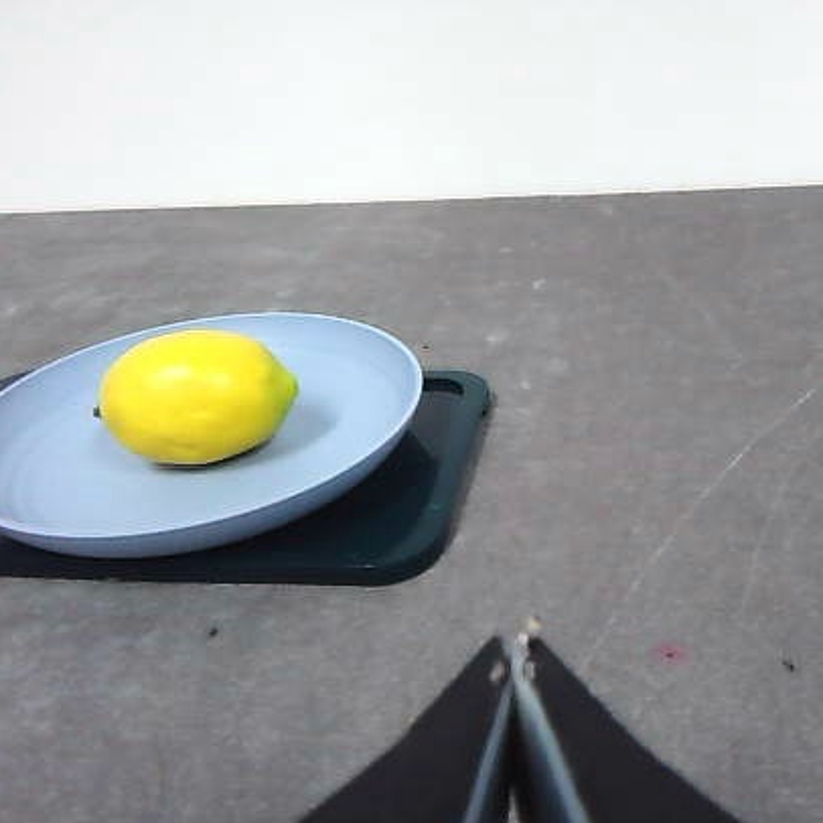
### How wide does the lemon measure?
78 millimetres.

